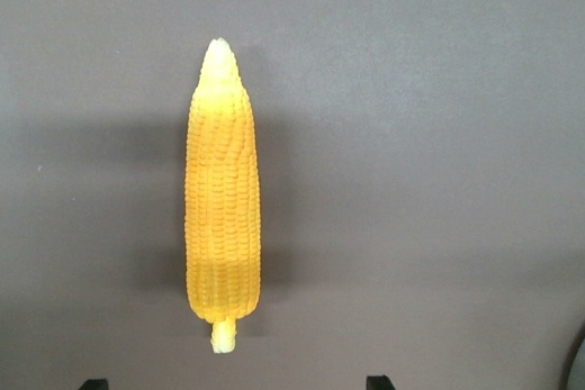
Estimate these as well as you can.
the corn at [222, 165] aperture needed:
5 cm
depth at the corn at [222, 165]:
27 cm
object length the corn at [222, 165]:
21 cm
